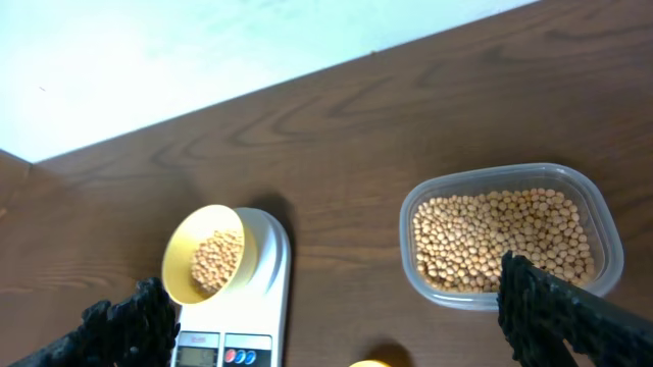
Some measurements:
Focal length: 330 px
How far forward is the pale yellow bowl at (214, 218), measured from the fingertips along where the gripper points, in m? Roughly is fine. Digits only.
0.29
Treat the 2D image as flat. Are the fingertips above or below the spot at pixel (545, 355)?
above
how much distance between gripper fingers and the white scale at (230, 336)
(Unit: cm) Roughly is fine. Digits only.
35
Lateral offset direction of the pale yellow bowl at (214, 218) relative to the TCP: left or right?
left
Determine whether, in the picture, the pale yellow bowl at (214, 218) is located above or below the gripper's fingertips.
above
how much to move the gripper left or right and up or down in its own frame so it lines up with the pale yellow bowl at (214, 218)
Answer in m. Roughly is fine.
0.14 left, 0.14 down
